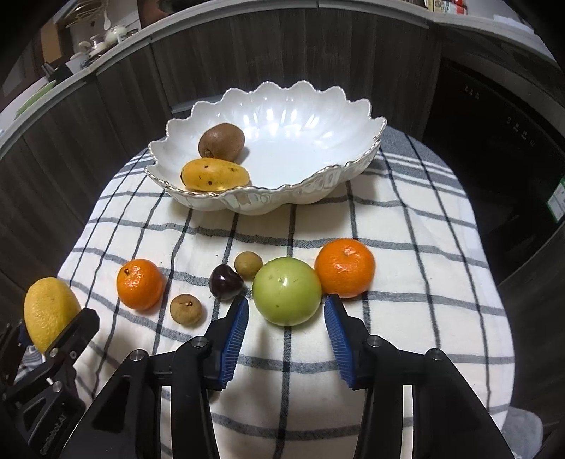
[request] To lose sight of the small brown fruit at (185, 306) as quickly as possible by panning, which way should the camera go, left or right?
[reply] right
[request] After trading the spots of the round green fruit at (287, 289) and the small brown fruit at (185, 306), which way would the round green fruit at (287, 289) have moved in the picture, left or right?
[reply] left
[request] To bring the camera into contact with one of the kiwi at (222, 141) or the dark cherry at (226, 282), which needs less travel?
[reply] the dark cherry
